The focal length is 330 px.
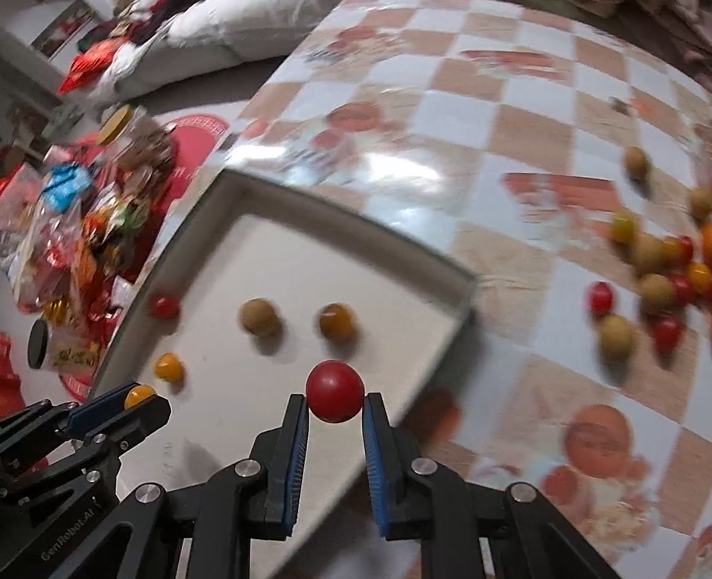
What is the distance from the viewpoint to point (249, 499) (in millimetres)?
63

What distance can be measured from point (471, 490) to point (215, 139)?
30.11 inches

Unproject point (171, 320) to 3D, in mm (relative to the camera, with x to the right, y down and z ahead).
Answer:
(-150, 23, 240)

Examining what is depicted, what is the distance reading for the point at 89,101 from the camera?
61.32 inches

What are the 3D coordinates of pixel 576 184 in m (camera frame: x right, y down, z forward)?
(0.157, -0.078, 0.189)

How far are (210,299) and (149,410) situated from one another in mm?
108

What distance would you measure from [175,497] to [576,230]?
24.2cm

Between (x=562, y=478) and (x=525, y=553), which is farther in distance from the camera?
(x=562, y=478)

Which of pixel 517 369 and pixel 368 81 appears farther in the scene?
pixel 368 81

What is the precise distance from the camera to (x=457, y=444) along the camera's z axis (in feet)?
0.529

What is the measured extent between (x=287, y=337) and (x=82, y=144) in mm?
914

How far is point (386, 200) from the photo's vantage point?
0.737 ft

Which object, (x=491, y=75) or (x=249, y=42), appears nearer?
(x=491, y=75)

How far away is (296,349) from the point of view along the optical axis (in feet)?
0.658

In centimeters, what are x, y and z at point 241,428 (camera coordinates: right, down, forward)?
(-7.4, 8.9, 19.1)

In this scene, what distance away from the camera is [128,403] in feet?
0.480

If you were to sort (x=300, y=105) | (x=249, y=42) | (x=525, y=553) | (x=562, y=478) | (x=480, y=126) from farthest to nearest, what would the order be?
(x=249, y=42) > (x=300, y=105) > (x=480, y=126) > (x=562, y=478) > (x=525, y=553)

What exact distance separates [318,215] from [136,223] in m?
0.451

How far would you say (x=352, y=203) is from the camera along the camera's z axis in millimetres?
232

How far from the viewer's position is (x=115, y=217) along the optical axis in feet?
1.668

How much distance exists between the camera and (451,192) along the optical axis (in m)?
0.213

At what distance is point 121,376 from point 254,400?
14.3 cm

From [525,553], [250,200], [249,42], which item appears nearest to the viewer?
[525,553]
